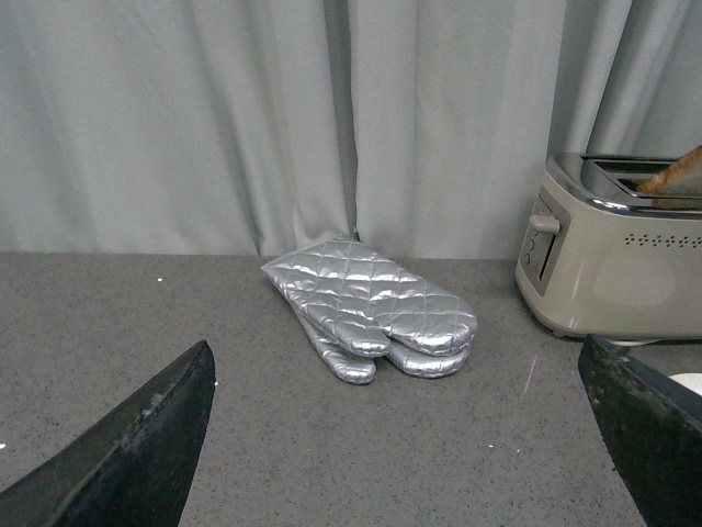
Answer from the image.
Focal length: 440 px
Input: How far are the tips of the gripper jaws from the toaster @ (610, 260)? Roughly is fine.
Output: Looks like 44 centimeters.
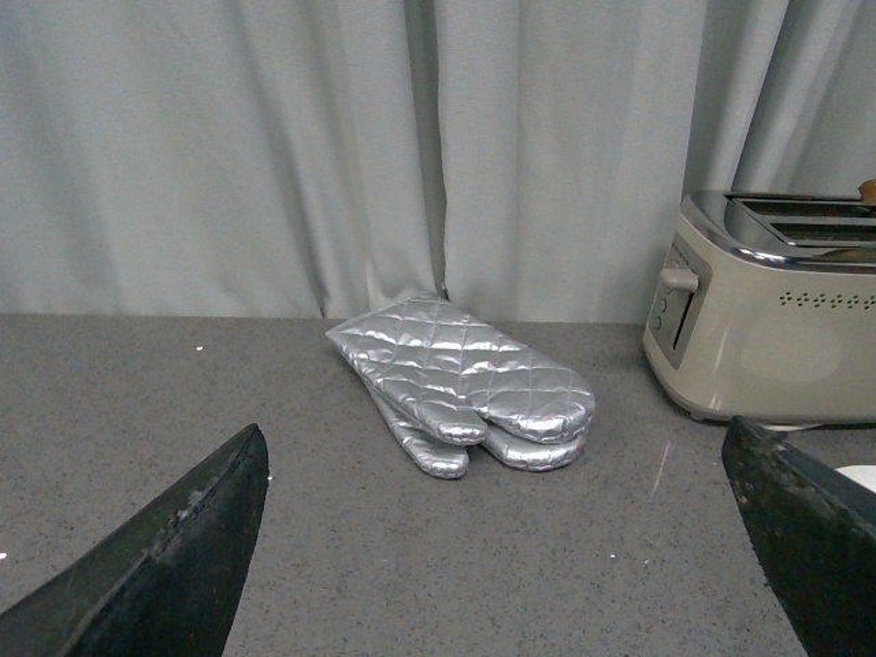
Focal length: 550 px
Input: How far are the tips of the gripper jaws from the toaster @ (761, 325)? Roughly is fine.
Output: Looks like 44 centimeters.
